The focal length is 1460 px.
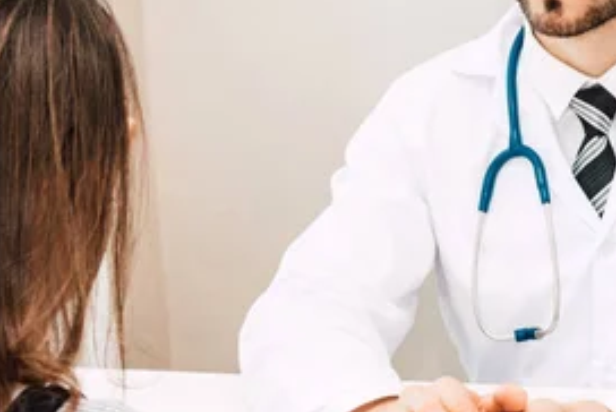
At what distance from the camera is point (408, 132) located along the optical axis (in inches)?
76.4

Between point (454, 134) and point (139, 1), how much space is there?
0.97 meters

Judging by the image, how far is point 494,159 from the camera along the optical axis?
1861 mm

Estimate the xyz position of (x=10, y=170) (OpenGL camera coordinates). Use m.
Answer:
(-0.18, 0.02, -0.90)

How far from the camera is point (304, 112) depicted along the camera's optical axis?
2.64 metres

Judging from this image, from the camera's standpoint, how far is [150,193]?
2.77 m

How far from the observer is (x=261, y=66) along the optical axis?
265cm

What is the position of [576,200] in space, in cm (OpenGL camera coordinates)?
(34, 1, -184)

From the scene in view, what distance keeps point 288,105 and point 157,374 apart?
37.9 inches

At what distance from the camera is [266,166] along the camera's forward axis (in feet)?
8.80

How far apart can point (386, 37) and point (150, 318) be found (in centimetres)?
69

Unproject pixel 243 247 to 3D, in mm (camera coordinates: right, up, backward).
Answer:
(-120, -78, -2724)

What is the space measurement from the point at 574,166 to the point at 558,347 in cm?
23

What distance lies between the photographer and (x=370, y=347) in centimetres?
165

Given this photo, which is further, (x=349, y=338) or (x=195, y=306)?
(x=195, y=306)

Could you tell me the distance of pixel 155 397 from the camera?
1.67 metres

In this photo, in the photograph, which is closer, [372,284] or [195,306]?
[372,284]

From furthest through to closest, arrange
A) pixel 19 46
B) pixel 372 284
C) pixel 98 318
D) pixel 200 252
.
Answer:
pixel 200 252 → pixel 98 318 → pixel 372 284 → pixel 19 46

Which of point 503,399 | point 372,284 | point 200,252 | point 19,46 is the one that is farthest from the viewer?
point 200,252

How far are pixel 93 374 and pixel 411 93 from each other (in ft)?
1.89

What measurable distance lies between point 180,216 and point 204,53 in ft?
1.04

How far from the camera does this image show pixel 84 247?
958 millimetres
